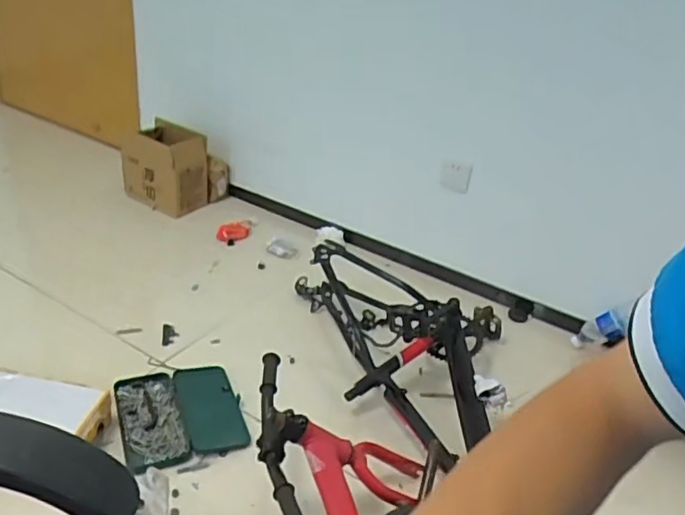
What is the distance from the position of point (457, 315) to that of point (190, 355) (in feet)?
2.106

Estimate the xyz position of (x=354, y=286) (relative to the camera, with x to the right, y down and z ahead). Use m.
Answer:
(0.031, 0.074, 1.569)

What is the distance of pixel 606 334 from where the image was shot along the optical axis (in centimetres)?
159.8

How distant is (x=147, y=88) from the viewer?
1871mm

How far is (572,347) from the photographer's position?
5.453 feet

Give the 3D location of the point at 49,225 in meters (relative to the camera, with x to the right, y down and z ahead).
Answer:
(-0.869, -0.094, 1.790)

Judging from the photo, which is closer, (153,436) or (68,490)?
(68,490)

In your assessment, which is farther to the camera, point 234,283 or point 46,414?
point 234,283

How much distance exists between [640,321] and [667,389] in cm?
4.1

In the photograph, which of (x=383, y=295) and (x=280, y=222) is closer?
(x=383, y=295)

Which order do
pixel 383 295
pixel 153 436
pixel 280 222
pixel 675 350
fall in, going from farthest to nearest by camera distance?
pixel 280 222
pixel 383 295
pixel 153 436
pixel 675 350

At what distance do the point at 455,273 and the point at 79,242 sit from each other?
1101mm

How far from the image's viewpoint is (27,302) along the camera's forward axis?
1566mm

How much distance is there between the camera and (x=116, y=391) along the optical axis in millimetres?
1293

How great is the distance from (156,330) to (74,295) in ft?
0.852

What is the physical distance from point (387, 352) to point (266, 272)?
0.460m

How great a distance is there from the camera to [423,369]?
4.810 feet

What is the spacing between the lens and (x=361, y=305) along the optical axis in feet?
5.231

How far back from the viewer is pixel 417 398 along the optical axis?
138.6 cm

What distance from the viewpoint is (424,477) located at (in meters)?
1.158

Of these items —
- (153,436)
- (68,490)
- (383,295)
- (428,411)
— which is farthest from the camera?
(383,295)

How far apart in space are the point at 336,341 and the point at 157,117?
973 mm

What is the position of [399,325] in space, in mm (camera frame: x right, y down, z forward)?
(126, 150, 1327)
